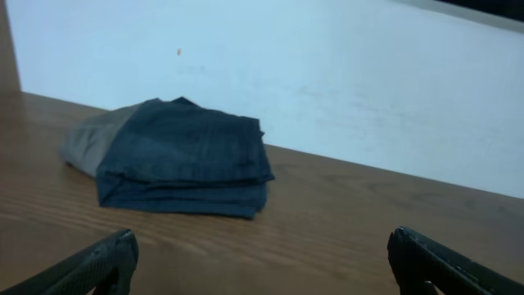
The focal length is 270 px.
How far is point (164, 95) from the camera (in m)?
0.592
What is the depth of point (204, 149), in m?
0.448
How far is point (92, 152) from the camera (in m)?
0.389
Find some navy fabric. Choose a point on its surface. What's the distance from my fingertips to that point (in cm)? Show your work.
Where the fingertips would meet: pixel (261, 242), depth ≈ 9.5 cm
Navy fabric: pixel (184, 165), depth ≈ 38.6 cm
Ahead = object depth − fingertip depth = 38.6 − 9.5 = 29.1 cm
Right of the fingertips ≈ -11.4 cm
Down from the fingertips ≈ -0.9 cm
Distance = √(ahead² + right² + down²) = √(29.1² + (-11.4)² + (-0.9)²) = 31.3 cm
